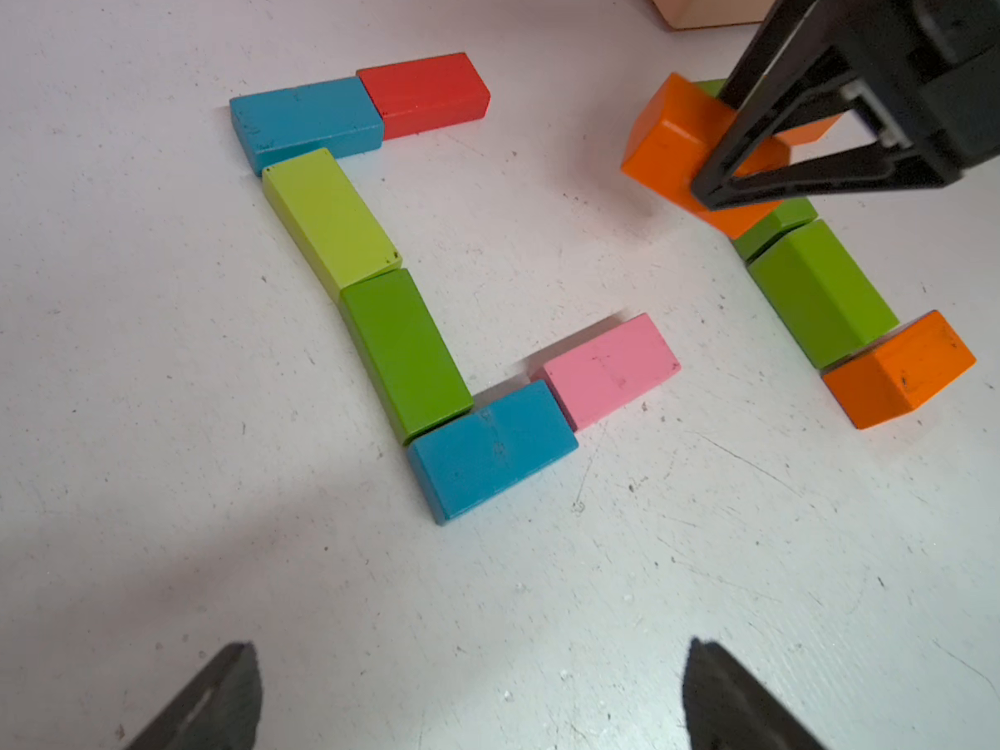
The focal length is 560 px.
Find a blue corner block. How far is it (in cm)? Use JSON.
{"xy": [500, 442], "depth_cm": 20.6}
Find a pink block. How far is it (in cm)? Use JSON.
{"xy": [623, 362], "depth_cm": 23.4}
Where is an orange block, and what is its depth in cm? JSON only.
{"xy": [889, 380], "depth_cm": 25.5}
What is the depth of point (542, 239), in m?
0.27
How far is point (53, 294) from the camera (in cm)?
20.1
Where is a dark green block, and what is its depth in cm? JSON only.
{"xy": [401, 345], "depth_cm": 21.3}
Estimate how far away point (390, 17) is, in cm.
30.4
